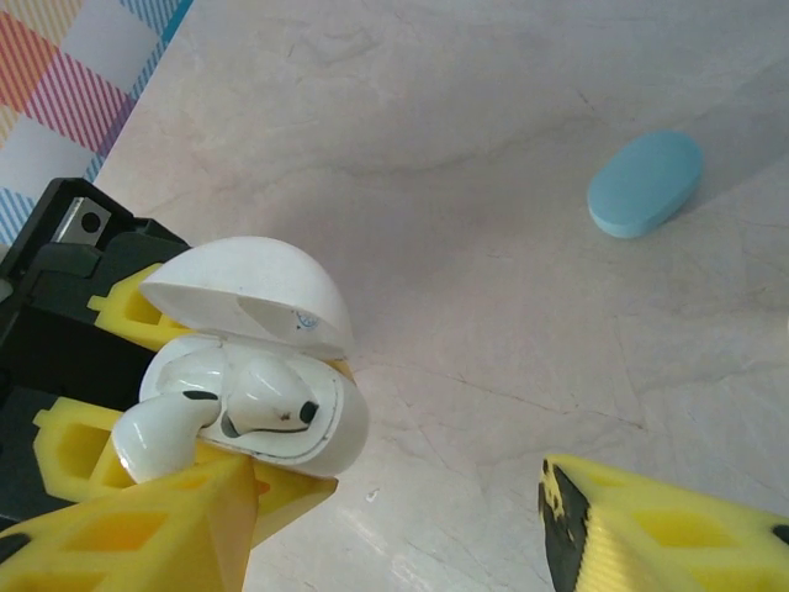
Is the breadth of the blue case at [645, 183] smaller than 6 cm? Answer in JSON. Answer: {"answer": true}
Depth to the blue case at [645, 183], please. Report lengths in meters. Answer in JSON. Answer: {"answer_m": 0.248}
